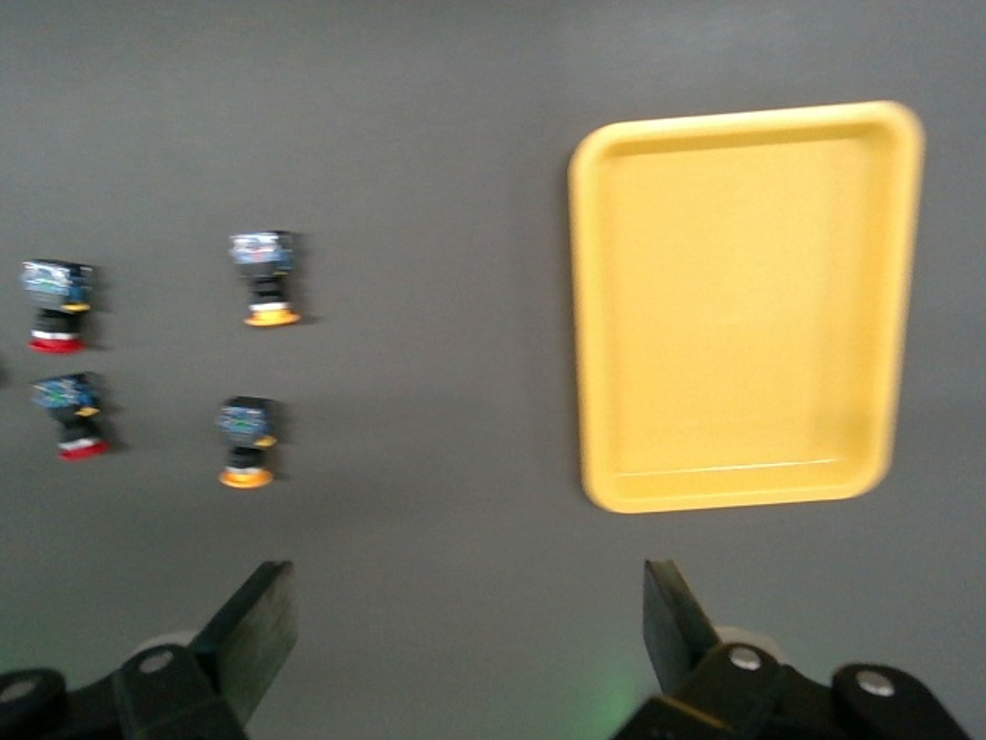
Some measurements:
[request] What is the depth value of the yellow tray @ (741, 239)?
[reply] 49.6 centimetres
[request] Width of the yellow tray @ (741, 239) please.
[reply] 27.0 centimetres
